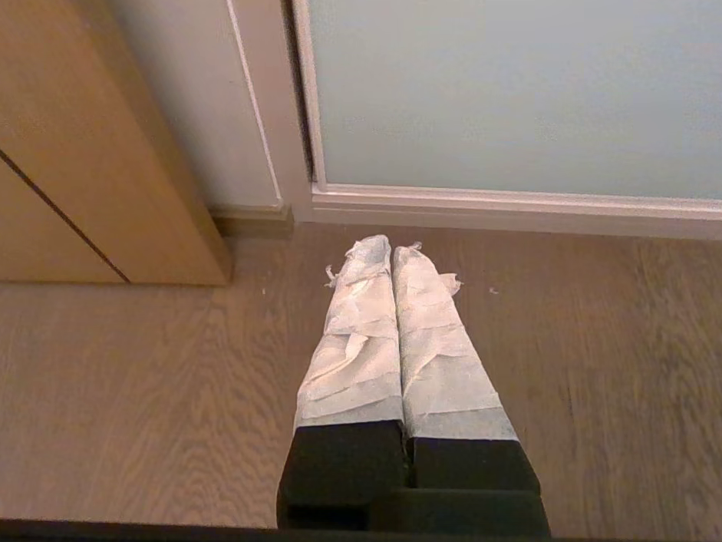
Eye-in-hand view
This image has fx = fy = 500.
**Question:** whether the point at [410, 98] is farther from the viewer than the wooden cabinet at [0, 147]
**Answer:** yes

